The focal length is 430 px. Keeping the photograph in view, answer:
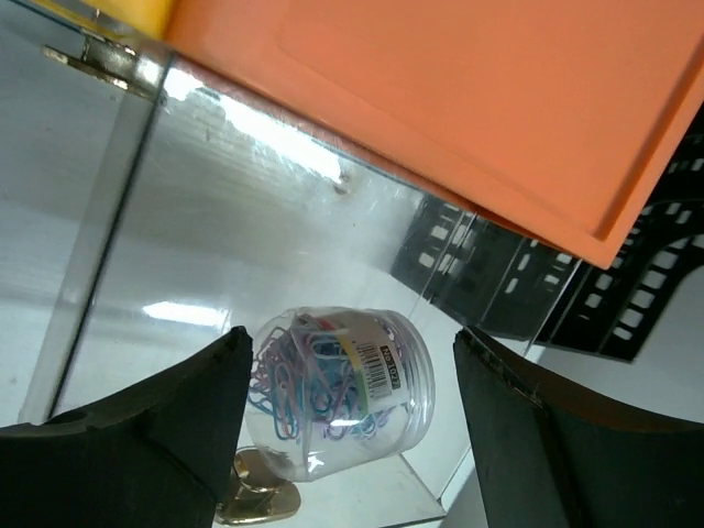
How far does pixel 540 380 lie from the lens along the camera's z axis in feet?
0.30

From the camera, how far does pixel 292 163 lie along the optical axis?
24.6 centimetres

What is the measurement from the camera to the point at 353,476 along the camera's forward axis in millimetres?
189

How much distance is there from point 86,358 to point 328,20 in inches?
8.87

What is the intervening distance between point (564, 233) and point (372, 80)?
0.292 feet

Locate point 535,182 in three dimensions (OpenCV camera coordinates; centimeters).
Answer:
(5.1, -2.4, 12.3)

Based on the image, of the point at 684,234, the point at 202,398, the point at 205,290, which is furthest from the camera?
the point at 684,234

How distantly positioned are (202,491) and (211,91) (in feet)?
0.59

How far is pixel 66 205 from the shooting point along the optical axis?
19.7 centimetres

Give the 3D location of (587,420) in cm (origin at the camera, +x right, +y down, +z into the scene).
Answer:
(3.6, 2.4, 6.6)

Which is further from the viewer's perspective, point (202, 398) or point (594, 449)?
point (202, 398)

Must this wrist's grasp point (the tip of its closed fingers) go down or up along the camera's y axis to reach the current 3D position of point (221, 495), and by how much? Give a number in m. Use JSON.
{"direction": "down", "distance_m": 0.037}

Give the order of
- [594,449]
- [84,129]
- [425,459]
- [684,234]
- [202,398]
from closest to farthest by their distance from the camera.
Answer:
[594,449] → [202,398] → [84,129] → [684,234] → [425,459]

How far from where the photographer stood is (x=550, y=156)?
12.2cm

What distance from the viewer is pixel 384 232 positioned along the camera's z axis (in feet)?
0.98

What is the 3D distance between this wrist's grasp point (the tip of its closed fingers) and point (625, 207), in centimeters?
10.5

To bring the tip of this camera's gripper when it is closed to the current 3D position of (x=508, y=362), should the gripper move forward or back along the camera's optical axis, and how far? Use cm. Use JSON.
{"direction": "back", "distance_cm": 4.4}

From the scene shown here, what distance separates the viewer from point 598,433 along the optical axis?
0.06 metres

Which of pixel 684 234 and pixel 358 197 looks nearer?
pixel 358 197

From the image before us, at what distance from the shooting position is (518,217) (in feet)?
0.41

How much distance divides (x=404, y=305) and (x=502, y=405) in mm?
237

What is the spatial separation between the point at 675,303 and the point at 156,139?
20.02 inches

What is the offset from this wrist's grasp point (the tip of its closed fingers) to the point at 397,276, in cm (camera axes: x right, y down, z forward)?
(3.1, -1.6, 16.0)

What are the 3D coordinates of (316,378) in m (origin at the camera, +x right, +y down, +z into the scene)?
(-0.013, 0.036, 0.138)

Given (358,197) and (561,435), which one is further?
(358,197)

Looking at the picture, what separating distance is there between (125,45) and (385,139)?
0.11 metres

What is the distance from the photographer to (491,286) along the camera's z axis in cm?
24.7
